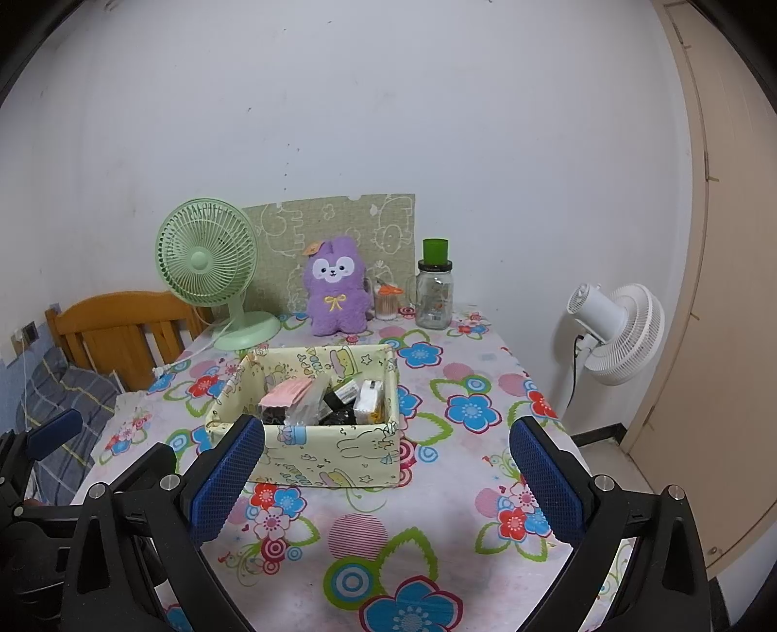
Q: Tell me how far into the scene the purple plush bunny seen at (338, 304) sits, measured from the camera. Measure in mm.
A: 611mm from the camera.
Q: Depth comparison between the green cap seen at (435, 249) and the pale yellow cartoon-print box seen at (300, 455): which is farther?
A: The green cap is further.
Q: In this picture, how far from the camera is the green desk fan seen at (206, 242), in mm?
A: Depth: 454mm.
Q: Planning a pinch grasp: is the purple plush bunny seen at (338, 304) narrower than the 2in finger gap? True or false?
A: false
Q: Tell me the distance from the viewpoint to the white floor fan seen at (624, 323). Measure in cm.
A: It's about 58.1cm away.
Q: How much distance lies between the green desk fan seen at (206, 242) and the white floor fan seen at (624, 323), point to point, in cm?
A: Around 94.8cm, point to point.
